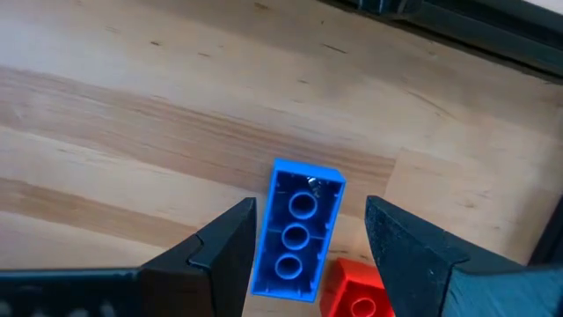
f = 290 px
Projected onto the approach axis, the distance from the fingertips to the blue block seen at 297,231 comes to 15 millimetres.
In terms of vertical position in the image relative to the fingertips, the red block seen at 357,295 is further down.
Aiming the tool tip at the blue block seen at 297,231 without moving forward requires 5 millimetres to the left and 21 millimetres down.
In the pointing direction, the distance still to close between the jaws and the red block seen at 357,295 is 18 millimetres.
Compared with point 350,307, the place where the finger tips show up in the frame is higher.
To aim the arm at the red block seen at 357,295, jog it 27 millimetres to the right and 63 millimetres down.
